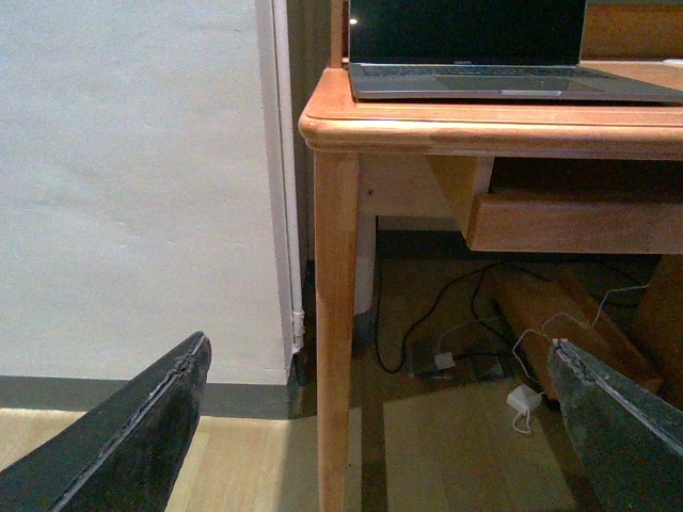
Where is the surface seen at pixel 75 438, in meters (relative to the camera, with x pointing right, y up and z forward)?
(-0.042, -0.028, 0.066)

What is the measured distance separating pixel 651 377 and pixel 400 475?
1.818ft

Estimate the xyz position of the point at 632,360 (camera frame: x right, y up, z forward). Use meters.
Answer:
(0.631, -0.212, 0.915)

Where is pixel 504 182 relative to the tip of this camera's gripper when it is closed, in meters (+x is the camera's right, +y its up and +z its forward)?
(0.130, 0.089, 0.259)

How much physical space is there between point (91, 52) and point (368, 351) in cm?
85.6

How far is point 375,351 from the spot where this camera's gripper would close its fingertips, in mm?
1039

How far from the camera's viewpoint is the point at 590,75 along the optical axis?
47.8 centimetres

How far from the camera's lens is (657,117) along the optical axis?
12.81 inches

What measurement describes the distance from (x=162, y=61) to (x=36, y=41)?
0.165 meters

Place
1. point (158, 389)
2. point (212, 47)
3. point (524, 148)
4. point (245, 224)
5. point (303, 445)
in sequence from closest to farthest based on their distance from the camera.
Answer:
point (158, 389)
point (524, 148)
point (212, 47)
point (245, 224)
point (303, 445)

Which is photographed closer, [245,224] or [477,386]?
[245,224]

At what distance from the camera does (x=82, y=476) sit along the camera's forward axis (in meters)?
0.060

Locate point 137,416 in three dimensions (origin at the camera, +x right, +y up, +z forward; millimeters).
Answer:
(-34, -26, 71)

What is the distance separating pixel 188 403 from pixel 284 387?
85.4 centimetres

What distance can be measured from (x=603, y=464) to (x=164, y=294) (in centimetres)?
79.3

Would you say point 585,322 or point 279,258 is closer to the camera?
point 279,258

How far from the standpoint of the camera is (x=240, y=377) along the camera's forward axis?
2.925ft

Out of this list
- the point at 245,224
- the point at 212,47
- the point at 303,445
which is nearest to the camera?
the point at 212,47

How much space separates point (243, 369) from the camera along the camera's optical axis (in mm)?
881

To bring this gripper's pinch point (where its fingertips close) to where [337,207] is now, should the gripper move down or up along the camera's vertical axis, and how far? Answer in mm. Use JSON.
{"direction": "up", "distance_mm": 69}

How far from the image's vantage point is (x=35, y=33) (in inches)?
22.11

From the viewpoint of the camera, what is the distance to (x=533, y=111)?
0.336m

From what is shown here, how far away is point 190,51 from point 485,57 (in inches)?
15.41

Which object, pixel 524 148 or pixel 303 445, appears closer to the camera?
pixel 524 148

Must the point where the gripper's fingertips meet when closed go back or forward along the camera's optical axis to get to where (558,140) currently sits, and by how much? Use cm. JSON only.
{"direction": "forward", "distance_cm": 20.4}

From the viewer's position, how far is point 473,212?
359mm

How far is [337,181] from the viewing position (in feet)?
1.174
